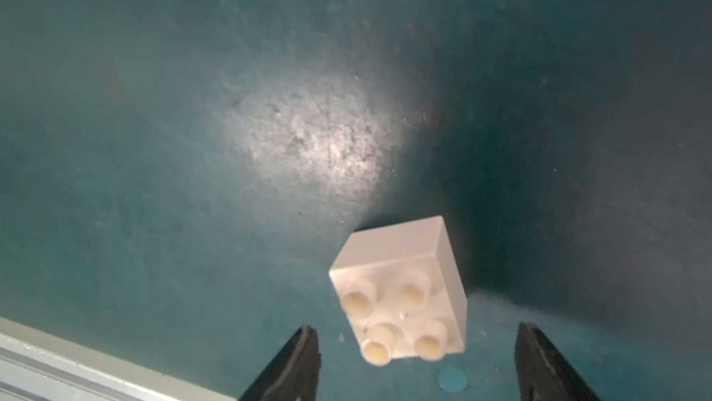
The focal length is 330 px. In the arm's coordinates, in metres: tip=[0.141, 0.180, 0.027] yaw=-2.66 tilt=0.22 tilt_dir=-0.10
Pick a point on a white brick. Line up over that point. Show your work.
White brick: at (401, 288)
Where the gripper would land: (406, 349)
Error right in the image ≈ -0.001 m
Error up in the image ≈ 0.021 m
Image right, in the arm's axes = (cos(yaw), sin(yaw)) = (cos(-2.66), sin(-2.66)) = (-0.886, -0.463)
Image up, in the arm's axes = (-sin(yaw), cos(yaw)) = (0.463, -0.886)
Move = error right * image right + error up * image up = -0.001 * (-0.886, -0.463) + 0.021 * (0.463, -0.886) = (0.011, -0.018) m
New position = tip + move = (0.141, 0.180) + (0.011, -0.018) = (0.152, 0.162) m
Distance to move = sqrt(0.011^2 + (-0.018)^2) = 0.021 m
Lined up already (within 0.02 m)? 0.021 >= 0.02, so no
